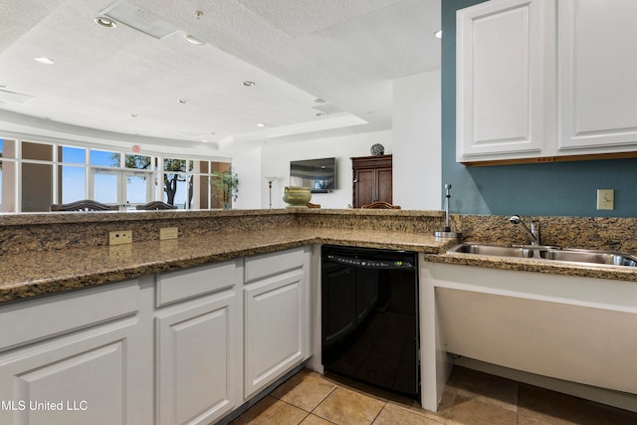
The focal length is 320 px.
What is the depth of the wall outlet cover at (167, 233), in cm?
183.6
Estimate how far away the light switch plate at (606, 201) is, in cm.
172.8
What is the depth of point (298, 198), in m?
2.84
